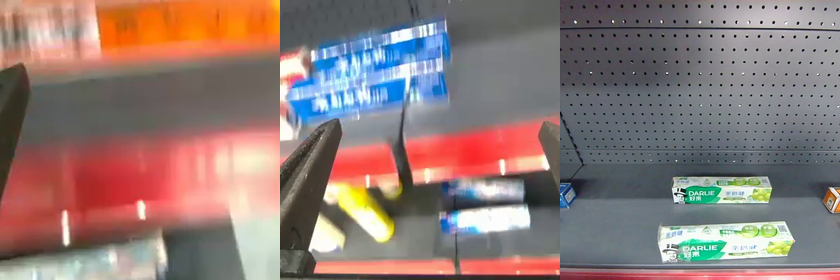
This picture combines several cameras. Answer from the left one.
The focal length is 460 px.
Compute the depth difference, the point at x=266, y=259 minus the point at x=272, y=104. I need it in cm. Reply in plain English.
With the point at x=272, y=104 set to zero depth, the point at x=266, y=259 sits at 111.9 centimetres.

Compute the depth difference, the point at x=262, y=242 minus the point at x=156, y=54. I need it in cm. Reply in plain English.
With the point at x=156, y=54 set to zero depth, the point at x=262, y=242 sits at 108.6 centimetres.

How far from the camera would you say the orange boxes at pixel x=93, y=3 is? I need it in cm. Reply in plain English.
The orange boxes at pixel x=93, y=3 lies at roughly 20.5 centimetres from the camera.

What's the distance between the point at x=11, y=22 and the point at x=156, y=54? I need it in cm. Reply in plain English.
The point at x=11, y=22 and the point at x=156, y=54 are 6.9 centimetres apart.

